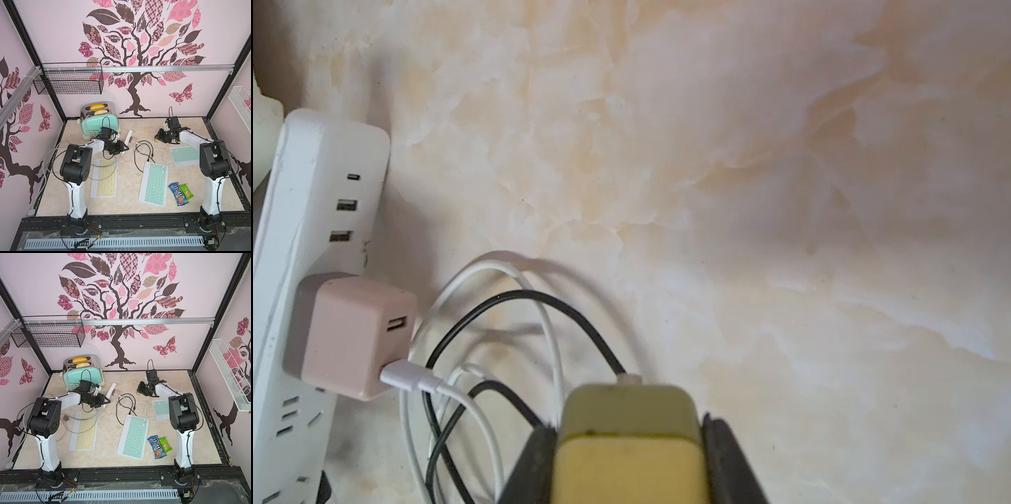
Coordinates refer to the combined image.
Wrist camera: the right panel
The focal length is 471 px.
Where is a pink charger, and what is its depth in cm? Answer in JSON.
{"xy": [352, 335], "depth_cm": 20.1}
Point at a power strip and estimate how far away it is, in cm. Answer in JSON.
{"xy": [315, 218], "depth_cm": 21.4}
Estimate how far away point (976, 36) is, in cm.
11.8
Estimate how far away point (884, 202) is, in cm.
13.0
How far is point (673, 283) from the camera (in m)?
0.163
